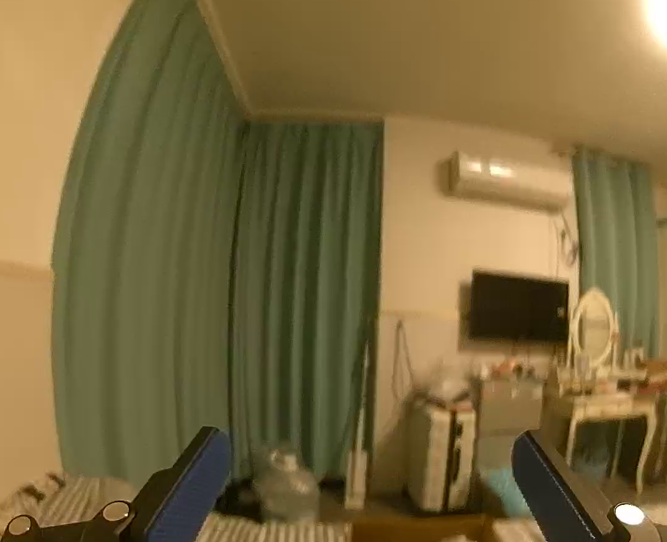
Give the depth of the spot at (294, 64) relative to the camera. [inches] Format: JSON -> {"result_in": 80.1}
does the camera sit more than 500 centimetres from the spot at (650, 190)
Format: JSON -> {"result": false}
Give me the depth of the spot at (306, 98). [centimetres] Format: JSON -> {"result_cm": 240.0}
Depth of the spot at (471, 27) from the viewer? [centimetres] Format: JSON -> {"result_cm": 153.4}
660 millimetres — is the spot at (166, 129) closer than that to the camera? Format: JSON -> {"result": false}
